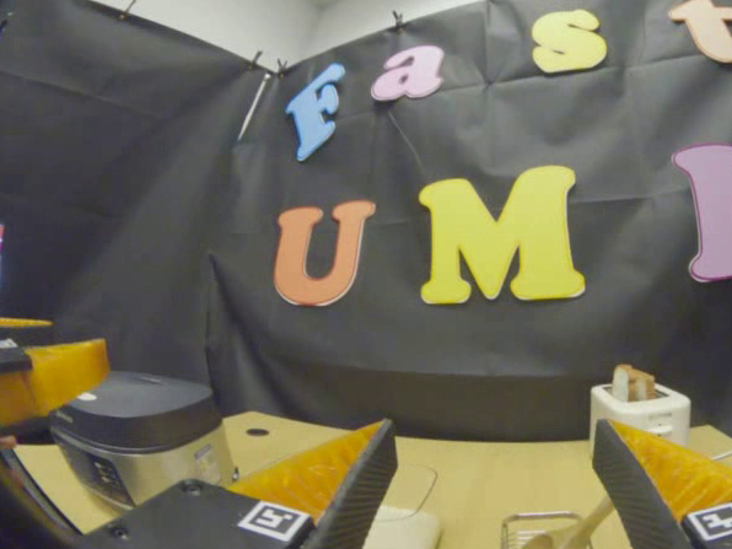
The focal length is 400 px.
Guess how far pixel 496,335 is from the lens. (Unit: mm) 763 millimeters
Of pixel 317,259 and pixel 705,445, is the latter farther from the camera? no
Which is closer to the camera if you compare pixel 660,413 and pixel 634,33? pixel 660,413
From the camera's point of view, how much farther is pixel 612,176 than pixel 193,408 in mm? 242 millimeters
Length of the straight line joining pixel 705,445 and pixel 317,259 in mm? 1026 millimeters
